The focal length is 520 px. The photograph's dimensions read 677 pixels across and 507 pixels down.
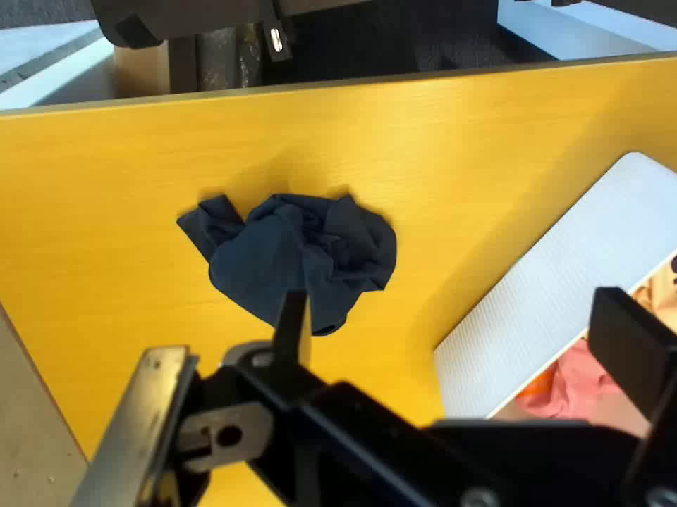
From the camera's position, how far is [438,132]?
20.93 inches

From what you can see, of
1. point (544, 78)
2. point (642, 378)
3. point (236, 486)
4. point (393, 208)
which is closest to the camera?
point (642, 378)

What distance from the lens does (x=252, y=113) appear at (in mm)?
520

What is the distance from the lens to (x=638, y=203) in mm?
494

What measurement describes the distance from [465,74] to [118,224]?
0.41m

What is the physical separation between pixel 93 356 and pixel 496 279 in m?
0.53

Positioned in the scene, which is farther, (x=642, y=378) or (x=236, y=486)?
(x=236, y=486)

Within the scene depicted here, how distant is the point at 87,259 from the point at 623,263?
0.57m

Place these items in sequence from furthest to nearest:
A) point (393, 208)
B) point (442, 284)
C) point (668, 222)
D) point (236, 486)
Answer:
point (236, 486) > point (442, 284) > point (393, 208) > point (668, 222)

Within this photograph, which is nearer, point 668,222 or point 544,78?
point 668,222

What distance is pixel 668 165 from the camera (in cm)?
55.3

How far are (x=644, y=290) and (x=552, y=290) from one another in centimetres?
14.8

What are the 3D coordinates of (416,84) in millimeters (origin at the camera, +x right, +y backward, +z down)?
(77, -506, -167)

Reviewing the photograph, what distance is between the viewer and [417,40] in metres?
1.11

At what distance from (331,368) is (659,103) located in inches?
19.72

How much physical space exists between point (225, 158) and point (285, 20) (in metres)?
0.15

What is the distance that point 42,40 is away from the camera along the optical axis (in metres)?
0.96

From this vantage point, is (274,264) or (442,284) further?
(442,284)

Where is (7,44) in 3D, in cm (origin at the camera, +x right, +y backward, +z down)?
(-59.3, -95.4, -37.6)

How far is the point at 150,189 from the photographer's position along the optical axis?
0.57 meters

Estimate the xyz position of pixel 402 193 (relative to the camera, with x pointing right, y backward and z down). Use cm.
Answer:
(7.1, -57.0, -6.6)

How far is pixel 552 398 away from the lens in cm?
64.5

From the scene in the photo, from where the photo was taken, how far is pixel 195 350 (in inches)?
27.24
